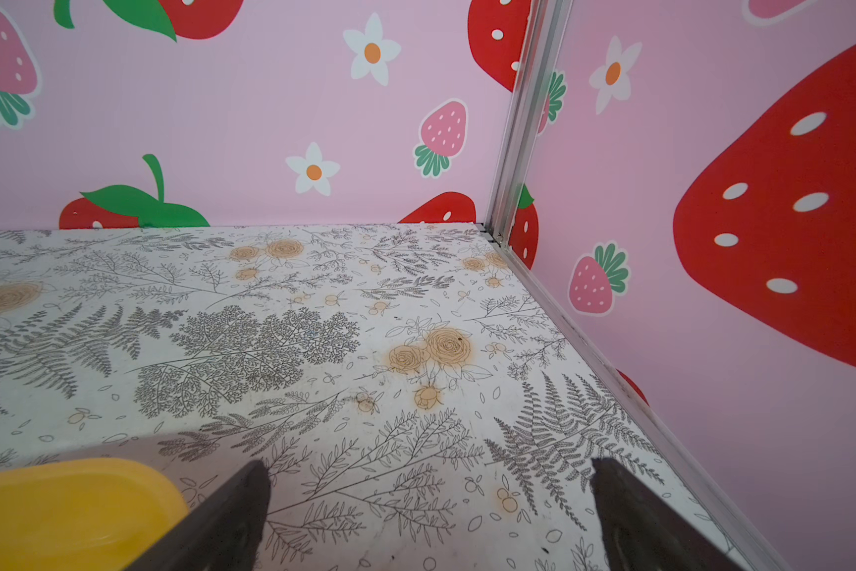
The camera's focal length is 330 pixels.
Q: in the end effector's frame, how should the end effector translate to align with the yellow tray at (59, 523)? Tell me briefly.
=> About 151mm left and 54mm down.
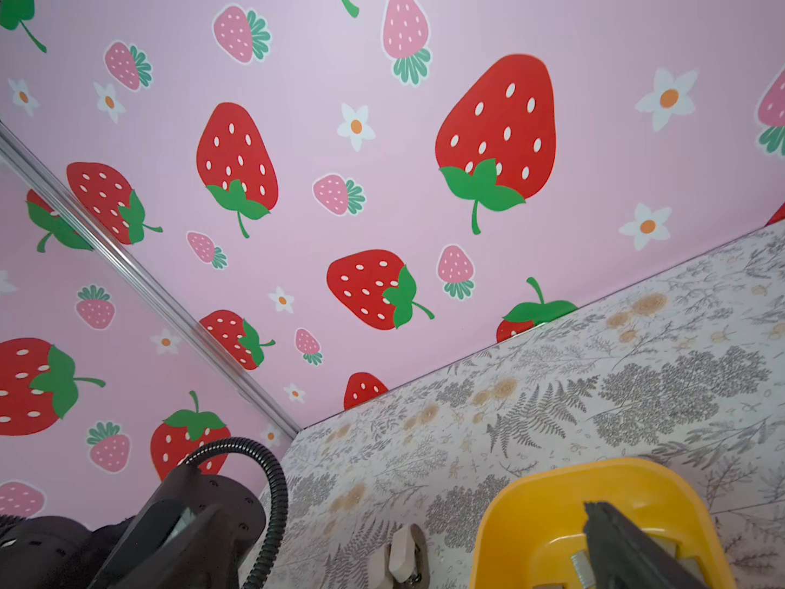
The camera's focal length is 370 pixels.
Q: in the end effector's frame, how should the end effector translate to align with the yellow tray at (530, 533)? Tell me briefly.
=> About 111mm right and 222mm down.
